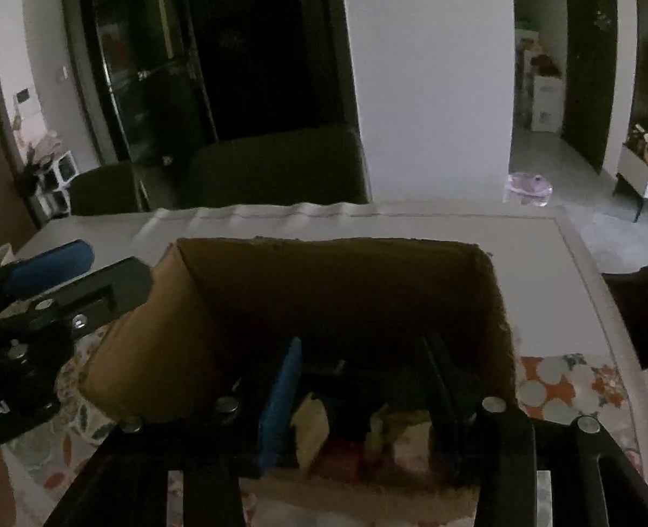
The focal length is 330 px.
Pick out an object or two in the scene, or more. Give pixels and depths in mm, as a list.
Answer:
- patterned cloth (565, 382): 238 mm

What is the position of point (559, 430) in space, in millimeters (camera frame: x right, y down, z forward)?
(57, 43, 60)

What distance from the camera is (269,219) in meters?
0.56

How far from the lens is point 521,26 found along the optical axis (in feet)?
8.01

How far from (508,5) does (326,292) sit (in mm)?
1194

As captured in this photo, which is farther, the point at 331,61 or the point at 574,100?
the point at 574,100

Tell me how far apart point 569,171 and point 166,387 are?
2.74 meters

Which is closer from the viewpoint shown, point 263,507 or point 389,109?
point 263,507

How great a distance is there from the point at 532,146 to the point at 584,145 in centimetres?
49.1

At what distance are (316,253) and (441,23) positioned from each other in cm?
110.4

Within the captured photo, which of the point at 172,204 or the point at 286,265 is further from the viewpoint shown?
the point at 172,204

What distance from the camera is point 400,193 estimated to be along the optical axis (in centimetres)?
134.5

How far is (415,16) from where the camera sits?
872 mm

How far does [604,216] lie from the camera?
149.2 centimetres

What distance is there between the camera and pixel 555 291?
0.32 metres

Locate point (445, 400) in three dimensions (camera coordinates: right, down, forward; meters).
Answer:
(0.031, 0.036, 0.077)

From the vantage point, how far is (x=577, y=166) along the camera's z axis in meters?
2.00

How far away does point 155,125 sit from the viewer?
5.030 feet
